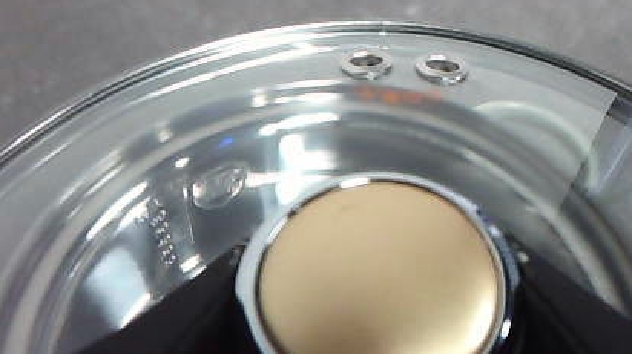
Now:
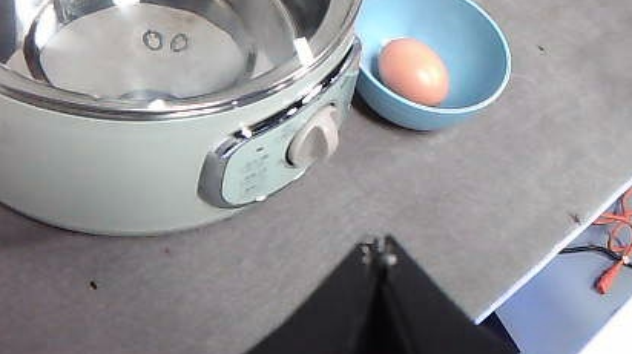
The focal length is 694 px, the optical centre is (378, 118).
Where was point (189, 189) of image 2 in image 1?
out of view
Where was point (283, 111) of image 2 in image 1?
out of view
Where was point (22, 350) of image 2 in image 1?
out of view
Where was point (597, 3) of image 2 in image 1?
out of view
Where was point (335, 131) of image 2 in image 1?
out of view
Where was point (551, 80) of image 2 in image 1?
out of view
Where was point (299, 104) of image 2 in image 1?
out of view
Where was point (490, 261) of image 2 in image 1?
out of view
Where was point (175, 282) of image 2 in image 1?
out of view
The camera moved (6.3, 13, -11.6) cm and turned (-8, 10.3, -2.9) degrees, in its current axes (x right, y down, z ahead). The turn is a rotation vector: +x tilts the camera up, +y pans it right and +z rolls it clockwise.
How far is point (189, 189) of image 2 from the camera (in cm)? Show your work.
In image 1: out of view, so can't triangulate
Depth by eye ≈ 35.2 cm
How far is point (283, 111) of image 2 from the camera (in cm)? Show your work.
In image 1: out of view, so can't triangulate
Depth by eye ≈ 33.0 cm
